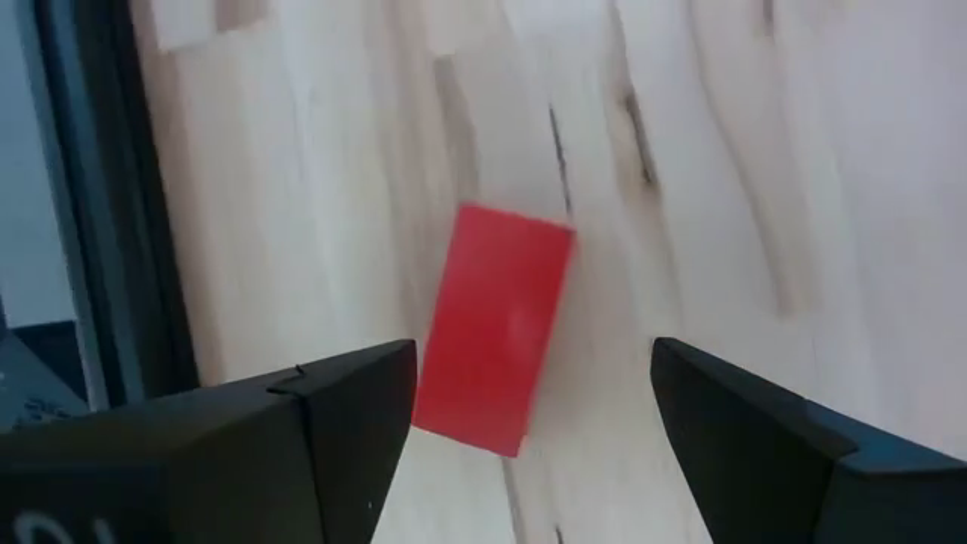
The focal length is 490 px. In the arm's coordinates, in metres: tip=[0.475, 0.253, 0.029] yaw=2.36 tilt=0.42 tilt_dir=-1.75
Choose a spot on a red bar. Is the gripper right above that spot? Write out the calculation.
Red bar: pixel (494, 351)
Where the gripper would land: (541, 353)
Gap right in the image ≈ -0.012 m
Gap up in the image ≈ -0.001 m
Image right, in the arm's axes = (cos(yaw), sin(yaw)) = (cos(2.36), sin(2.36)) = (-0.710, 0.704)
Image up, in the arm's axes = (-sin(yaw), cos(yaw)) = (-0.704, -0.710)
Move = gap right · image right + gap up · image up = -0.012 · (-0.710, 0.704) + (-0.001) · (-0.704, -0.710) = (0.009, -0.008) m
New position = tip + move = (0.475, 0.253) + (0.009, -0.008) = (0.484, 0.245) m
Length of the move = √(0.009² + (-0.008)²) = 0.012 m
Lined up (within 0.02 m)? 0.012 < 0.02, so yes
